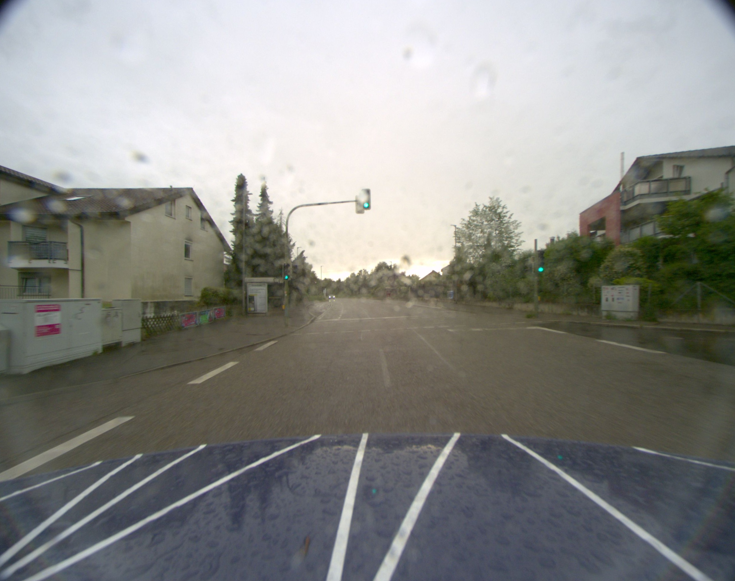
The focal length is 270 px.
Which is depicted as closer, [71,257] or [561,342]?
[561,342]

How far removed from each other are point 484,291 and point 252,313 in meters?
19.4

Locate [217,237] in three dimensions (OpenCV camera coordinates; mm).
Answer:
(-13413, -4708, 24239)

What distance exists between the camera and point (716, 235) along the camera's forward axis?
10.2 meters

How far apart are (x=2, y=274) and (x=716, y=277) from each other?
3484 centimetres

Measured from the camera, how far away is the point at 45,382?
223 inches

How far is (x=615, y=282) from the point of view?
12409mm

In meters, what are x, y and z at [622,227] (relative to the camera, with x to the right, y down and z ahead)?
(22.08, -5.39, 23.77)

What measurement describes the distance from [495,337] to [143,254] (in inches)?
778

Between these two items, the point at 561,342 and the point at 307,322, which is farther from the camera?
the point at 307,322

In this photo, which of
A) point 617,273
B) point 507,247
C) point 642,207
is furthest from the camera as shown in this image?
point 507,247

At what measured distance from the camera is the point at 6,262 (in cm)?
1575

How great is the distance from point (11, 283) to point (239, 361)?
19356 millimetres

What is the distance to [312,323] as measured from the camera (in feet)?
52.4

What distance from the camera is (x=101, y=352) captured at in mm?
7602

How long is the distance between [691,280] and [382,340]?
42.6ft

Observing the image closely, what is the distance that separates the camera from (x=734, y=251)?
9639 millimetres

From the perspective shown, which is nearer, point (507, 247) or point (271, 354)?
point (271, 354)

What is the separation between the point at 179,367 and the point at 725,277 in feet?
59.6

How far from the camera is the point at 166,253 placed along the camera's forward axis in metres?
18.3

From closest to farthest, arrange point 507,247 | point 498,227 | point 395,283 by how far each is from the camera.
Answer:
point 507,247 → point 498,227 → point 395,283

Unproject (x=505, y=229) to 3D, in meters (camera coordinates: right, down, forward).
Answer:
(13.60, -5.98, 27.00)

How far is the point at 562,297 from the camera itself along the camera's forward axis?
15124mm
